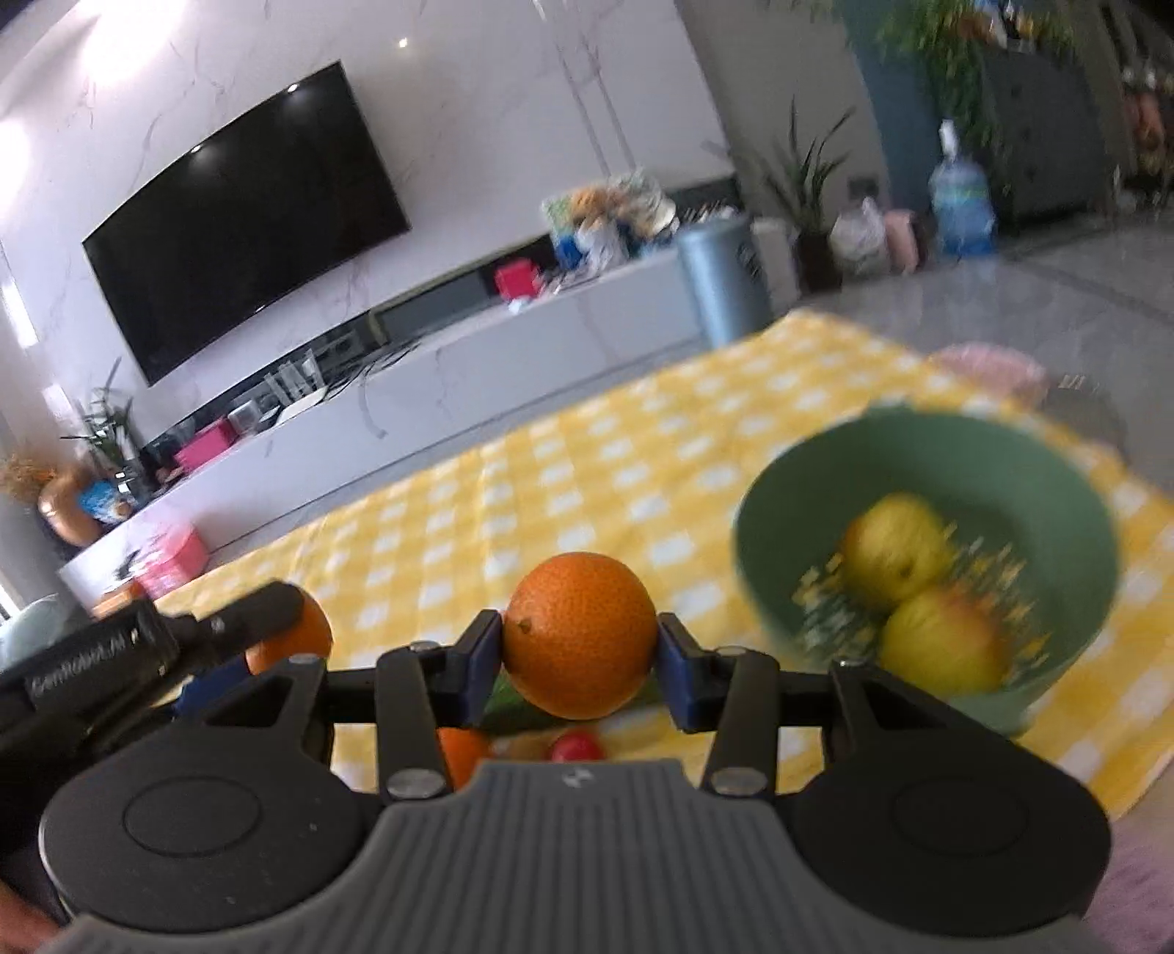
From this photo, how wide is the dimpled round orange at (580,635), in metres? Approximately 0.035 m.
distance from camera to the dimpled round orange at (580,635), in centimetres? Approximately 11.6 cm.
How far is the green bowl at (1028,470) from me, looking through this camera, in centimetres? Approximately 22.5 cm.
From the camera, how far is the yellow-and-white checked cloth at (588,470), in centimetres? Approximately 50.4 cm.
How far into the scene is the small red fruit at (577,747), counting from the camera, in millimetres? Approximately 250 mm.
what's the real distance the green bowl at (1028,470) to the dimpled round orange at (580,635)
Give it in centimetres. Approximately 27.1 cm.
